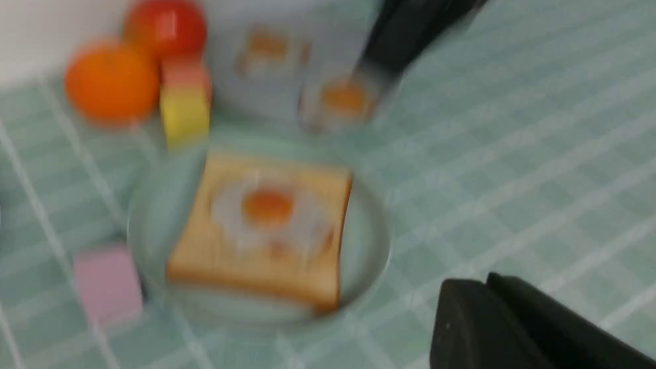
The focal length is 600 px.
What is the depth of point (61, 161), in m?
0.498
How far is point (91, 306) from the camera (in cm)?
36.3
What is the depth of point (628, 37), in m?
0.703
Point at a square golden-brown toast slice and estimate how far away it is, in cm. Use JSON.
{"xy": [267, 269], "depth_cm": 39.4}
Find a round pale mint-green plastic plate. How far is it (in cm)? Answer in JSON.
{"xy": [241, 312], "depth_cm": 39.3}
